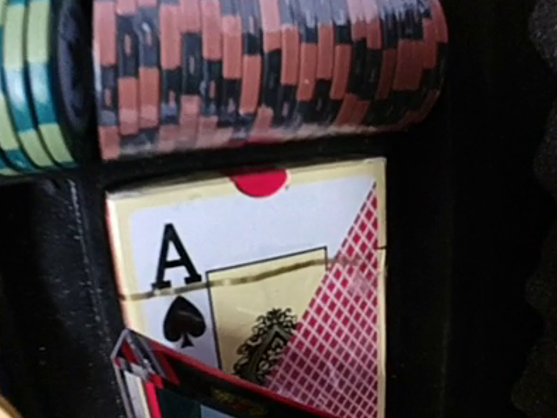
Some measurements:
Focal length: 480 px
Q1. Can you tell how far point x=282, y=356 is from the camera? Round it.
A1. It's roughly 0.11m from the lens.

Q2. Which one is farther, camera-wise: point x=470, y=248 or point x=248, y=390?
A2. point x=470, y=248

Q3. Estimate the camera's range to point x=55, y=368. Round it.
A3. Its depth is about 0.11m.

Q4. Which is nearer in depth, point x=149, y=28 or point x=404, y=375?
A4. Point x=149, y=28 sits closer.

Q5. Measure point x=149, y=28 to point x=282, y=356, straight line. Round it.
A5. They're about 0.08m apart.

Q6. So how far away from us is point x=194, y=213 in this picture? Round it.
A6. Around 0.10m.

